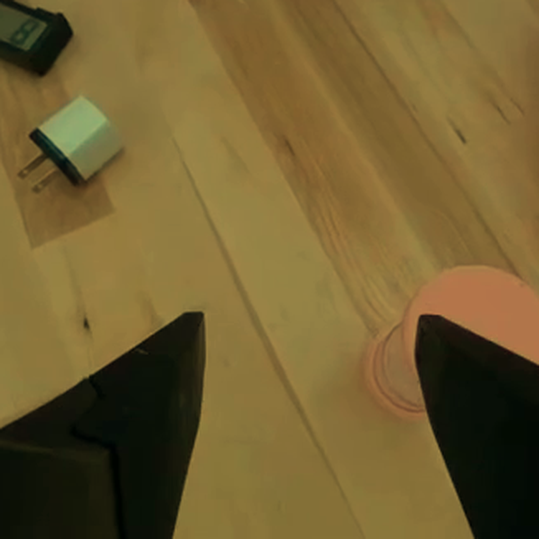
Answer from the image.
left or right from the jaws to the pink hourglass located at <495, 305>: Right.
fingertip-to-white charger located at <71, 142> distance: 7.7 in.
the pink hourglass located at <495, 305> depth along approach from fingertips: 1.7 in.
